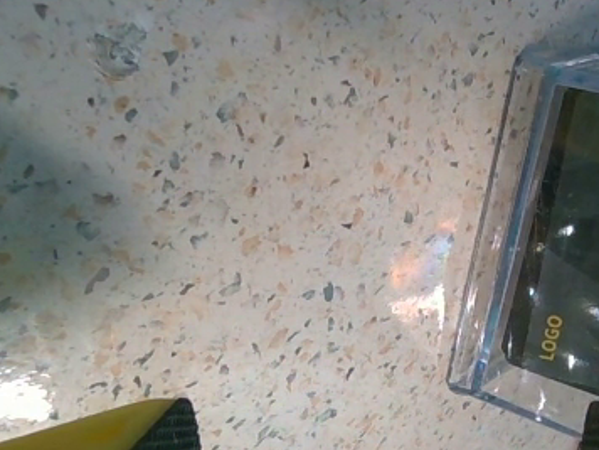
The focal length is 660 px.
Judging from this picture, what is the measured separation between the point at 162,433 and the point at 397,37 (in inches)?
3.34

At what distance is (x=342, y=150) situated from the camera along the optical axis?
13.2 cm

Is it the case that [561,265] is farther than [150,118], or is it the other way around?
[561,265]

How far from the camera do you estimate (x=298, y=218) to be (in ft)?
0.43

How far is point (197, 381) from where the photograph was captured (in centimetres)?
13.4

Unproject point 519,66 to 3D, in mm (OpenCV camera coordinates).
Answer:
(55, -40, 158)

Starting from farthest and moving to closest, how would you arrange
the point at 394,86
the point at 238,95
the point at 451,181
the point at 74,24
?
the point at 451,181, the point at 394,86, the point at 238,95, the point at 74,24

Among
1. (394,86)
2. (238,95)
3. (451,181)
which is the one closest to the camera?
(238,95)

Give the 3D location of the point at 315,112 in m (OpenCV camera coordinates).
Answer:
(0.003, -0.021, 0.123)

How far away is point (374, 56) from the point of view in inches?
4.98

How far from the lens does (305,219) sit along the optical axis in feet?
0.44

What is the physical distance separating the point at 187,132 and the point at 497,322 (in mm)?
116

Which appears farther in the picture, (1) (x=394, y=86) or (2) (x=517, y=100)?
(2) (x=517, y=100)

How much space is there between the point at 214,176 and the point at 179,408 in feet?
0.14

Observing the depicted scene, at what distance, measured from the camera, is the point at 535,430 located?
0.899 feet

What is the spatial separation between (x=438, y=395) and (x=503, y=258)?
0.05 metres

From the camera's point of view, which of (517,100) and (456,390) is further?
(456,390)

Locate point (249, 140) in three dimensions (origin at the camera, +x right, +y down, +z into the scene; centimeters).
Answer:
(-0.8, -1.5, 11.7)

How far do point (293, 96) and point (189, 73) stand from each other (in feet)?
0.07

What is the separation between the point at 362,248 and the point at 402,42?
1.83 inches

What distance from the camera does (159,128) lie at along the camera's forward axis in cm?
10.5

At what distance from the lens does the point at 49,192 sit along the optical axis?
0.10 meters

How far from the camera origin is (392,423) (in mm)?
191
